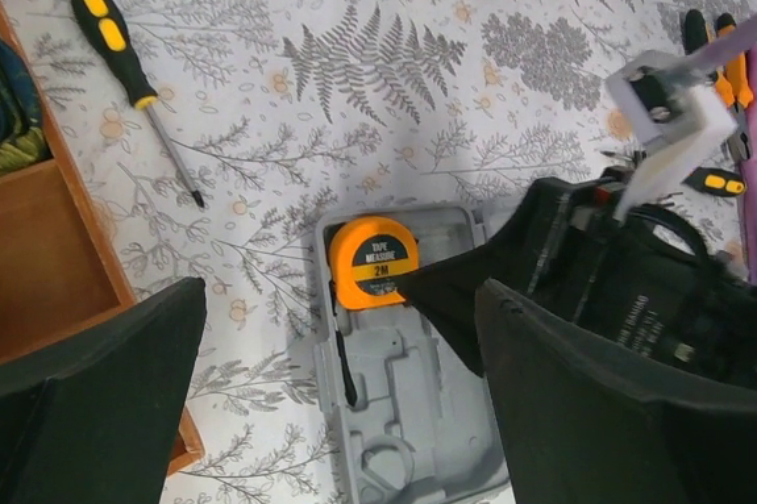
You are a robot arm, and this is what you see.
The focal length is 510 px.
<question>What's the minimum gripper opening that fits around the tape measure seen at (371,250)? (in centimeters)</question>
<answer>6 cm</answer>
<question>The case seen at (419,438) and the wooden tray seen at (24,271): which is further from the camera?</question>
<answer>The case</answer>
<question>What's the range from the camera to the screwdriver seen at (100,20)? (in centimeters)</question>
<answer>31 cm</answer>
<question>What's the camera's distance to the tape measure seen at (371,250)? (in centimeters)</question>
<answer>33 cm</answer>
